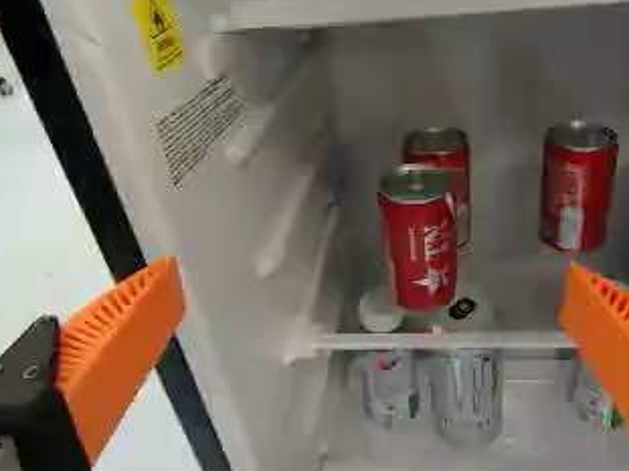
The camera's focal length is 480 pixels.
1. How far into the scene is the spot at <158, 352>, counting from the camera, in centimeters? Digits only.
17.5
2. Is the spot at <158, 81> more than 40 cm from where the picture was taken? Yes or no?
no
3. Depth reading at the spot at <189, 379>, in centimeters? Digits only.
29.2
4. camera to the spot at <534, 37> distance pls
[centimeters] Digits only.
45.4
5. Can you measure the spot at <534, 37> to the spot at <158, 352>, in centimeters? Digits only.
46.3
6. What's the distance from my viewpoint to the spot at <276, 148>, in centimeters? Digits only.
35.8
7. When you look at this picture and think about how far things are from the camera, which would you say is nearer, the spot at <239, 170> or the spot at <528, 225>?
spot at <239, 170>
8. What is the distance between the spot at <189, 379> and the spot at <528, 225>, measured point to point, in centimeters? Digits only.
44.7
